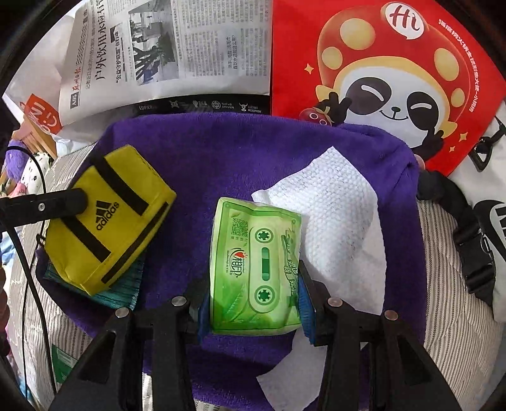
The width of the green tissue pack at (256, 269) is 1.8 inches.
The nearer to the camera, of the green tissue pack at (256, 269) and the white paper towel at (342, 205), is the green tissue pack.
